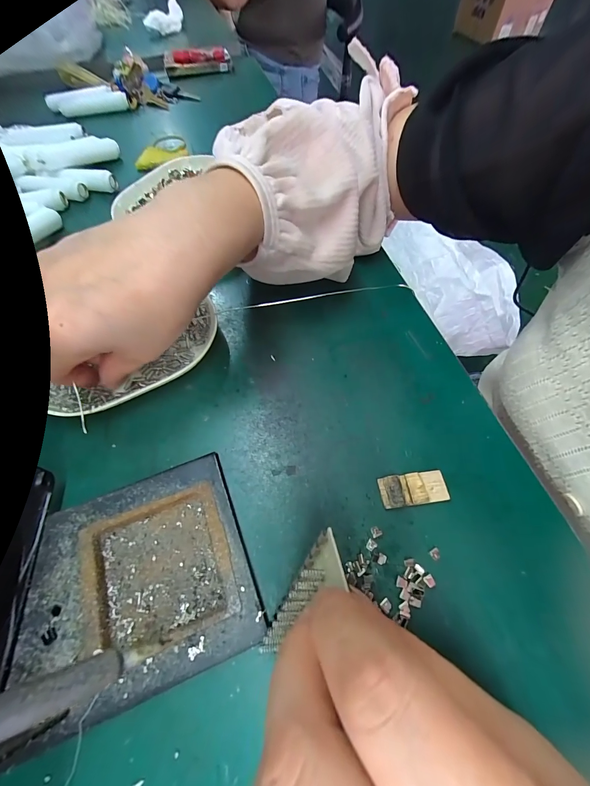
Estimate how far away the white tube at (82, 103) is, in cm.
43.8
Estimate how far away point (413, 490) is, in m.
0.19
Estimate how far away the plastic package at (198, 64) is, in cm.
49.0
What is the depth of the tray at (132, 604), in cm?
16.9
